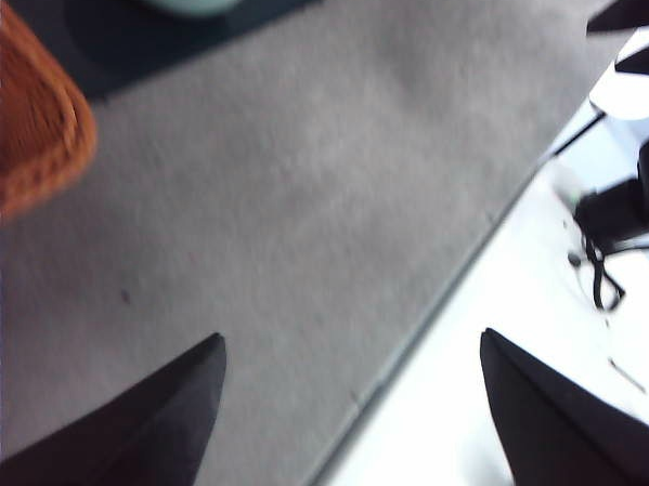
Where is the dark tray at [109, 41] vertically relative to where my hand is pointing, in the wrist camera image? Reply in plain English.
Moving 7.1 cm up aligns it.
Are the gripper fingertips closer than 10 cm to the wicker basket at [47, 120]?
No.
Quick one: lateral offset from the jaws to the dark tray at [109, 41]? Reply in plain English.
16.2 cm left or so.
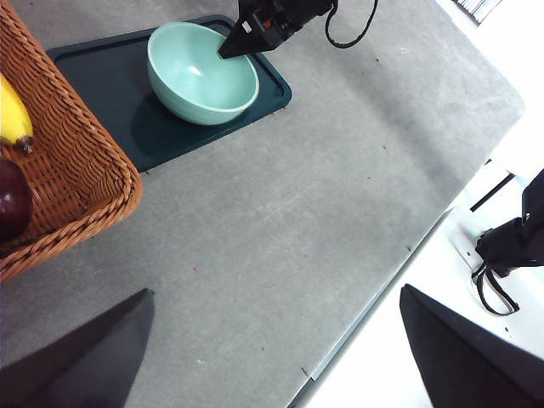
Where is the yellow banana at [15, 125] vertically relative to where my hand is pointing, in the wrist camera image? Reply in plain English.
Moving 2.2 cm up aligns it.
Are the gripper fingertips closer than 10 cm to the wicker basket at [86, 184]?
No.
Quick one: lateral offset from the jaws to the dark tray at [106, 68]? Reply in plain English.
19.0 cm left or so.
